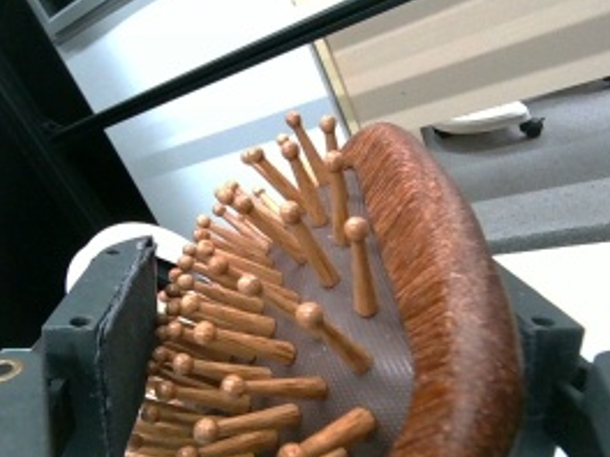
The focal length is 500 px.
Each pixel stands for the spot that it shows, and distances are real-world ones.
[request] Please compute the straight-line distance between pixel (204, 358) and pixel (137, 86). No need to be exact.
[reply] About 148 centimeters.
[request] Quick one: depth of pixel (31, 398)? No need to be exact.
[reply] Looks like 6 centimeters.
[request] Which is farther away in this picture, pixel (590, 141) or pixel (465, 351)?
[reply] I'd go with pixel (590, 141).
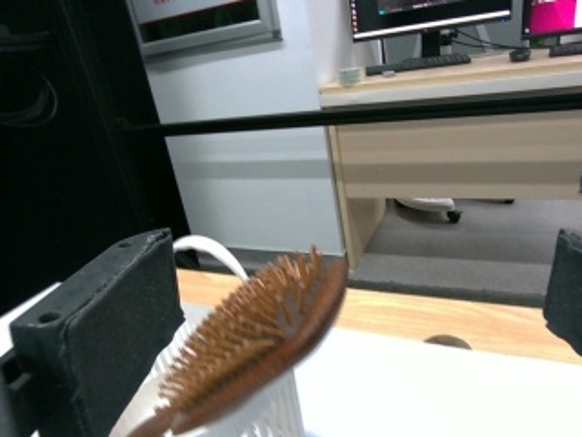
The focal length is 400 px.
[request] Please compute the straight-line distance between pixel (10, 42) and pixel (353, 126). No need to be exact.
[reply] About 108 centimeters.
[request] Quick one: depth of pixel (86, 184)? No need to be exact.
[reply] Looks like 152 centimeters.
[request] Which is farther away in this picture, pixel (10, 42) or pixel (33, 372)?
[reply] I'd go with pixel (10, 42).
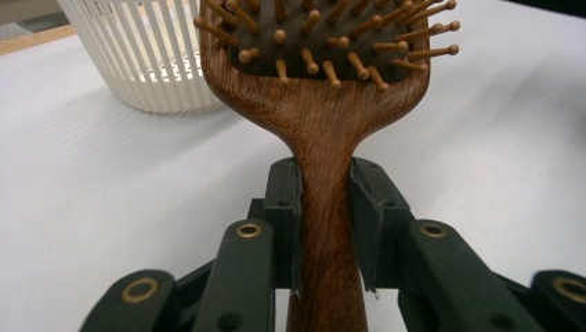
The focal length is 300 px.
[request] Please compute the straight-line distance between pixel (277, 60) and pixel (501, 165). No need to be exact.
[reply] About 18 centimeters.
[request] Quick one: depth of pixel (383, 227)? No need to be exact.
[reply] Looks like 7 centimeters.
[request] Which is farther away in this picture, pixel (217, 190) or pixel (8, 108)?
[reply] I'd go with pixel (8, 108).
